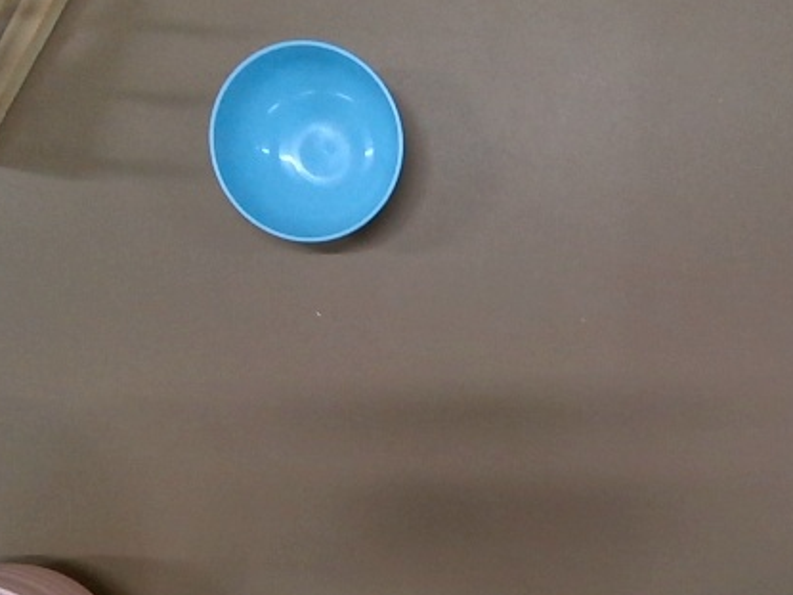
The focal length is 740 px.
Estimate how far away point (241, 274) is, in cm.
57.6
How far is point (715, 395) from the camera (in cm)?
58.4
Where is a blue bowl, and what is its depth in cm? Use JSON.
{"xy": [306, 123], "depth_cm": 54.3}
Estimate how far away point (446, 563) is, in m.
0.61
